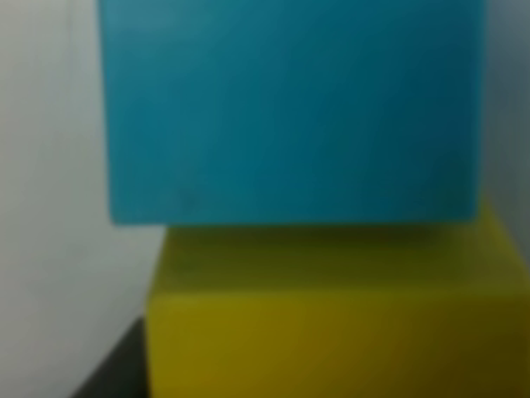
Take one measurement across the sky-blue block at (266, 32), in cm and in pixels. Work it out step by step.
Physical span: about 4.1 cm
Edge pixels: (101, 33), (480, 31)
Span in pixels = sqrt((480 - 101)^2 + (33 - 31)^2) = 379 px
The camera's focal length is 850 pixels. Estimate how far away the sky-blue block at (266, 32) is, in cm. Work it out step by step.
Distance from the camera = focal length * physical span / span in pixels = 850 * 4.1 / 379 = 9.2 cm
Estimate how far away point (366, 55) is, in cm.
9.1
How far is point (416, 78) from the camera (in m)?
0.09
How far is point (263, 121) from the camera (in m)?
0.09
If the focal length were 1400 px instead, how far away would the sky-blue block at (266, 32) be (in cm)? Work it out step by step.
Distance from the camera = focal length * physical span / span in pixels = 1400 * 4.1 / 379 = 15.1 cm
